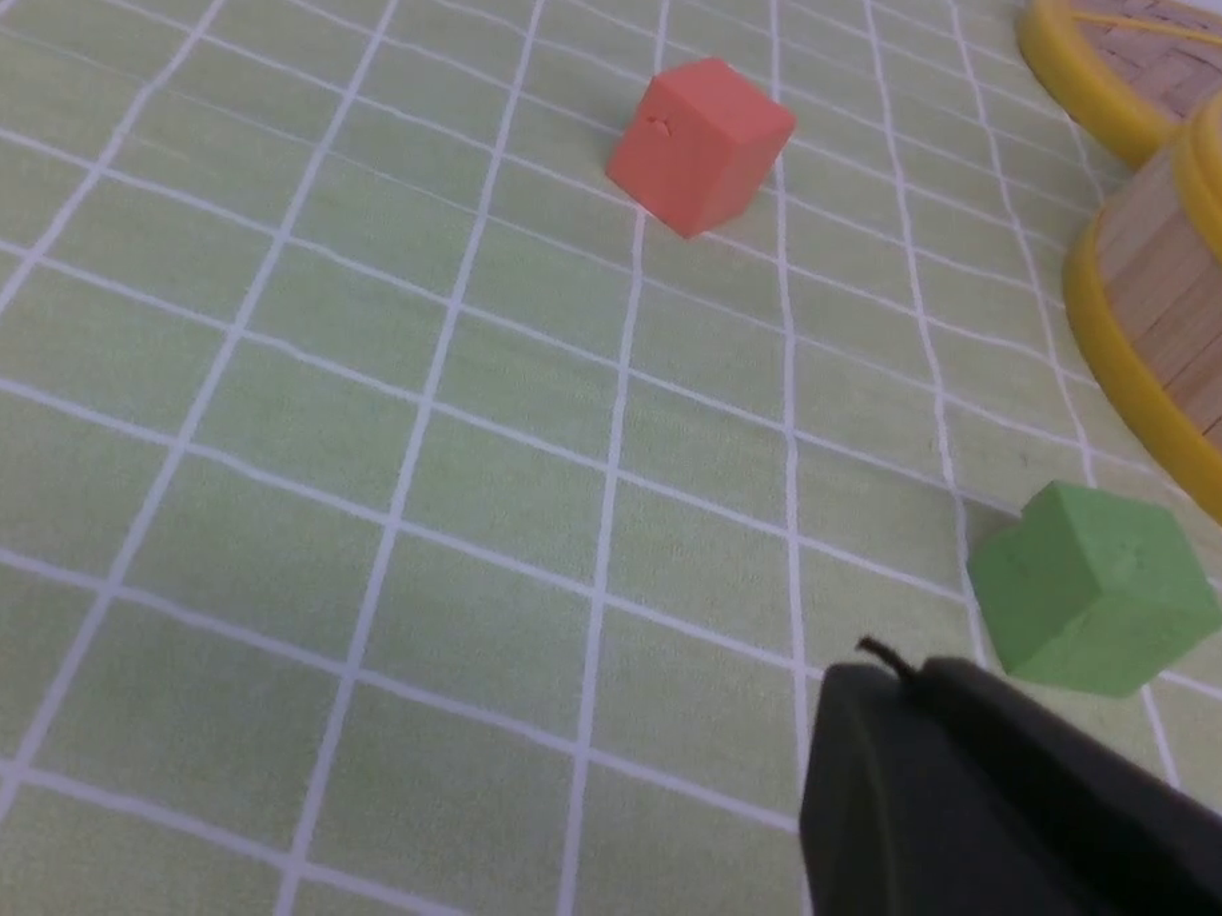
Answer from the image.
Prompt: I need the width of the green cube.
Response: ~2.1 inches

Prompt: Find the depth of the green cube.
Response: ~10.7 inches

